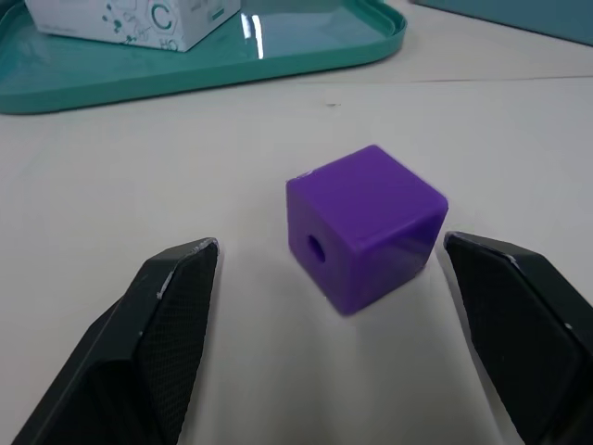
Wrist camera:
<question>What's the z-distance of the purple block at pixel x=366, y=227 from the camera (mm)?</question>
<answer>About 83mm</answer>
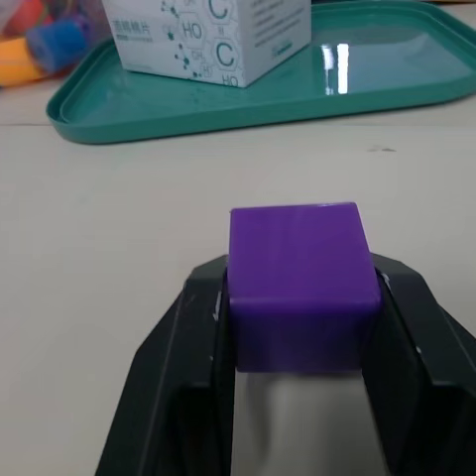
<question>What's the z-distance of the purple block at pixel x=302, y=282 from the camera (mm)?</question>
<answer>About 74mm</answer>
